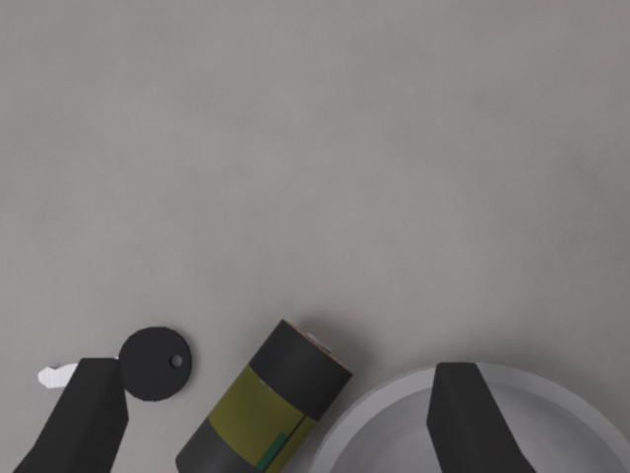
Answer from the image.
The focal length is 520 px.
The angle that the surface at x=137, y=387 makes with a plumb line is 90°.
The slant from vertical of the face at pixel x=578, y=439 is 17°.
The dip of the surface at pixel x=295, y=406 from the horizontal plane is 19°.
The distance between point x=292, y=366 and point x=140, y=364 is 53 mm.
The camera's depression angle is 81°.
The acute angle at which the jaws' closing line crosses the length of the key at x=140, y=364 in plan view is 16°.
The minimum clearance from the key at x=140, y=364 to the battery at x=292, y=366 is 13 mm.
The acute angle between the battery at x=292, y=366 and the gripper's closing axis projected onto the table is 53°.
